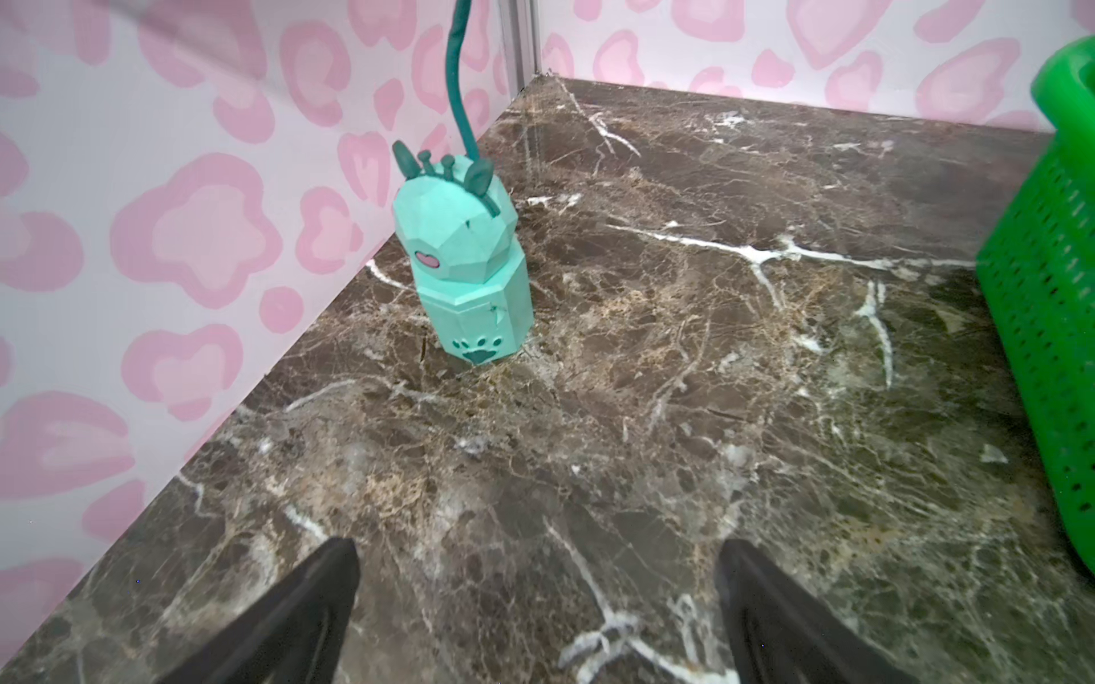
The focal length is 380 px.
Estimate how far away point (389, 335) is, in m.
0.25
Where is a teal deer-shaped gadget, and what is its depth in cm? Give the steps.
Position in the image: (454, 207)
Edge pixels: (395, 197), (495, 176)
Size in pixels = sqrt((495 - 395)^2 + (197 - 176)^2) = 102 px
Actual size: about 4.4 cm
Distance = focal length * actual size / size in pixels = 380 * 4.4 / 102 = 16.4 cm
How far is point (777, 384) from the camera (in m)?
0.20
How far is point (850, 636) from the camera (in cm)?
6.5
